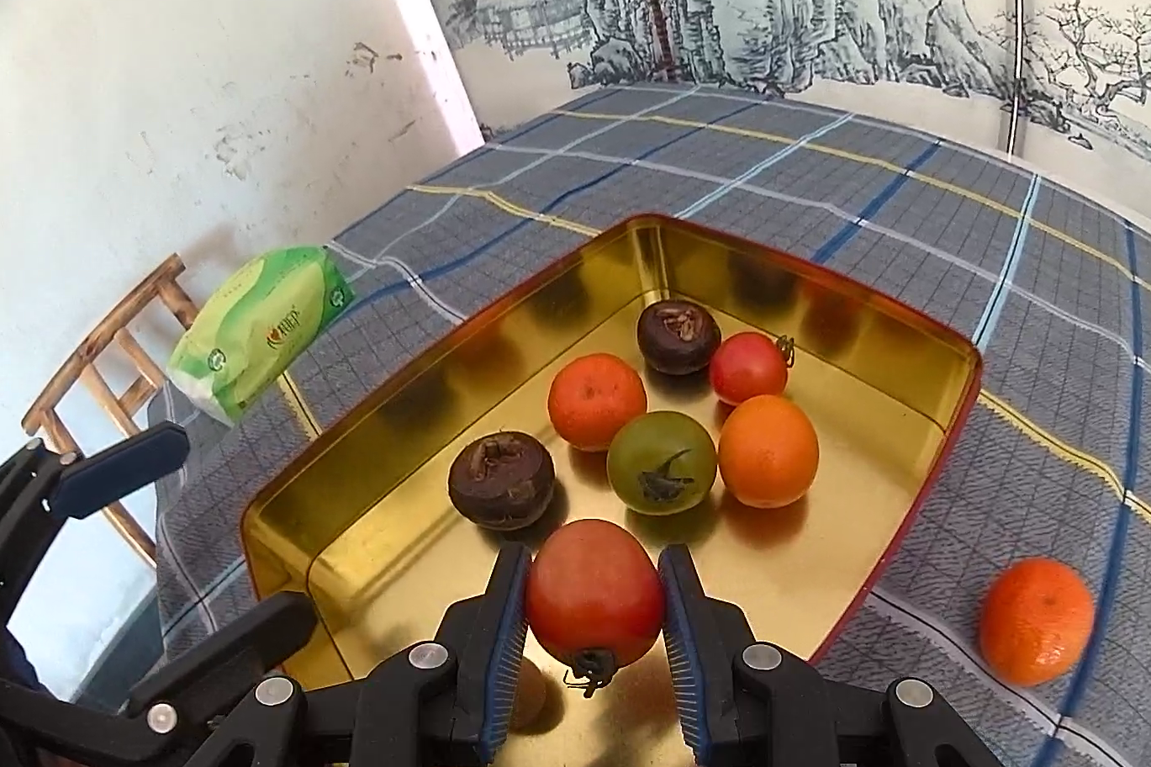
Would you say the dark mangosteen near <503, 481> is wider than 0.8 inches?

yep

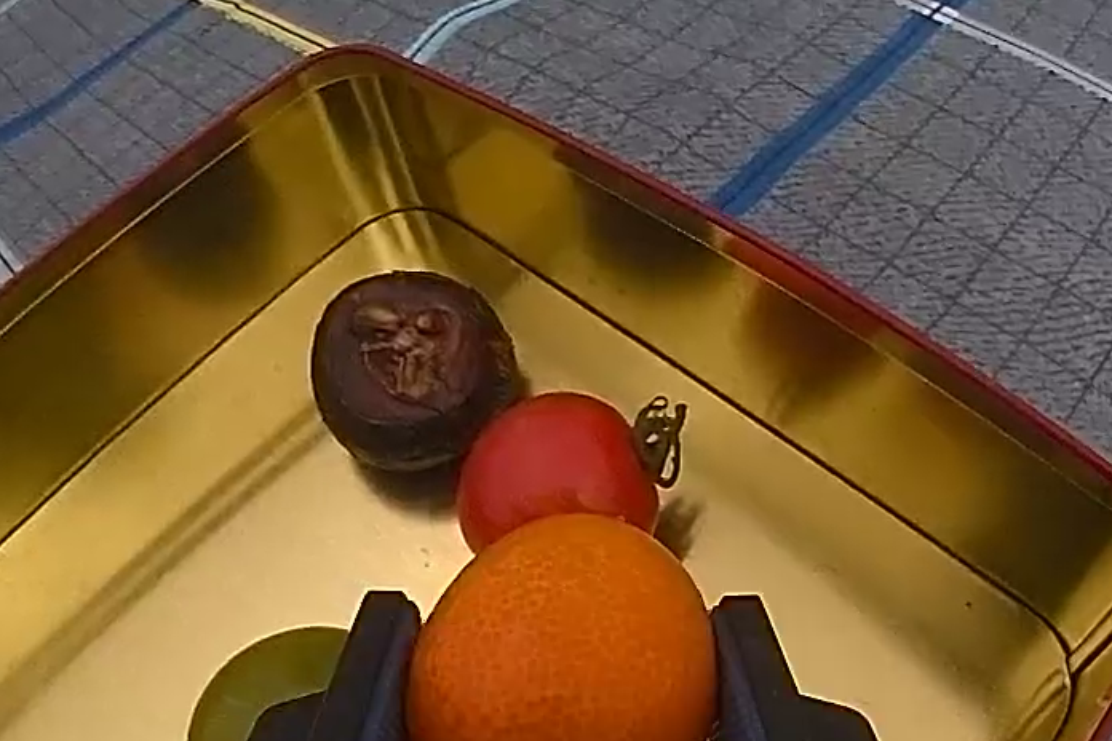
Would you say the dark brown fruit near <414, 366> is wider than 0.84 inches?

yep

